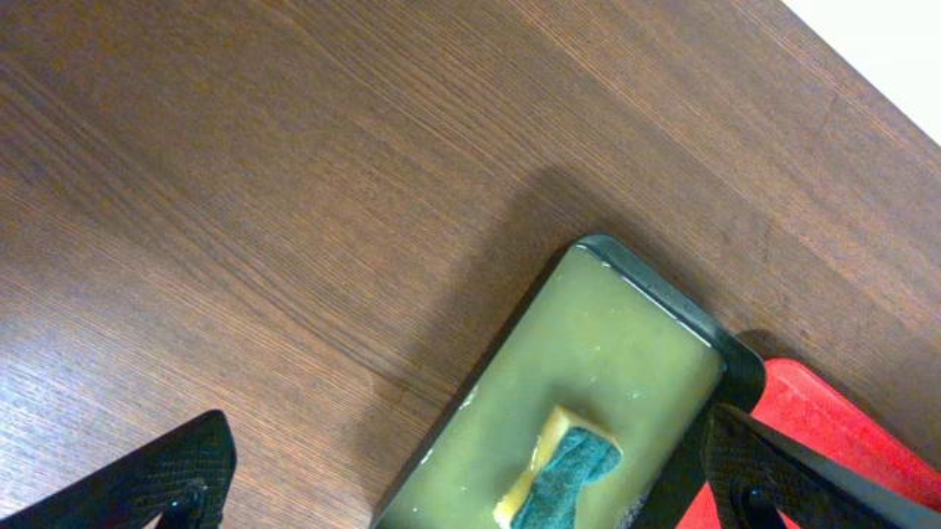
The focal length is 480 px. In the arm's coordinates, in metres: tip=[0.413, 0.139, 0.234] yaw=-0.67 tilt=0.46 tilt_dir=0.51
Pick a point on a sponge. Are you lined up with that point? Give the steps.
Sponge: pixel (577, 454)
Going straight down, the gripper lands at: (406, 303)
Offset right in the image ≈ 0.118 m
Offset up in the image ≈ -0.104 m
Image right, in the arm's axes = (cos(yaw), sin(yaw)) = (cos(-0.67), sin(-0.67)) = (0.784, -0.621)
Image up, in the arm's axes = (-sin(yaw), cos(yaw)) = (0.621, 0.784)
Move = offset right × image right + offset up × image up = 0.118 × (0.784, -0.621) + (-0.104) × (0.621, 0.784) = (0.028, -0.155) m
Target = tip + move = (0.413, 0.139) + (0.028, -0.155) = (0.441, -0.016) m
Length of the move = √(0.028² + (-0.155)²) = 0.158 m
Lined up (within 0.02 m)? 0.158 ≥ 0.02, so no
